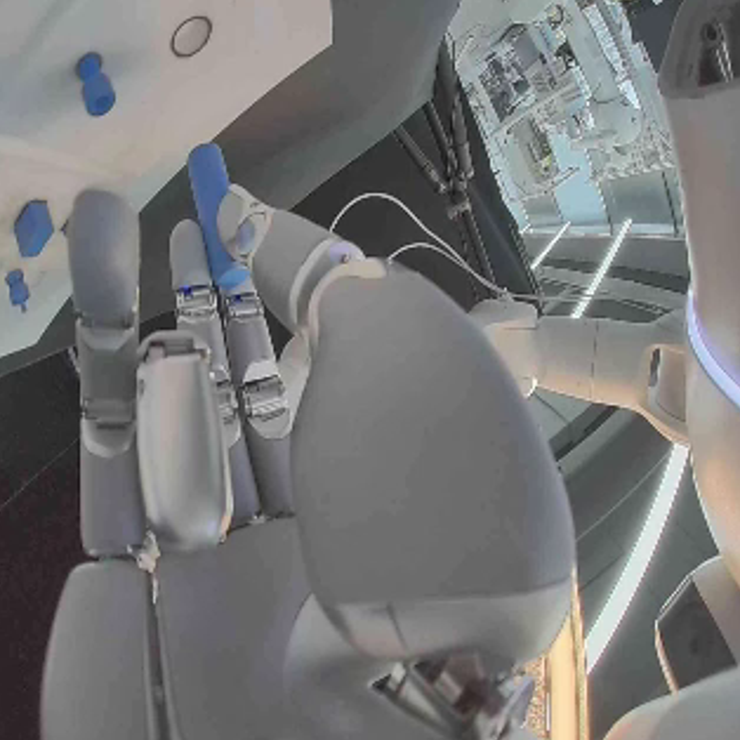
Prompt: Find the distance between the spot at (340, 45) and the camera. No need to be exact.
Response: 20 centimetres

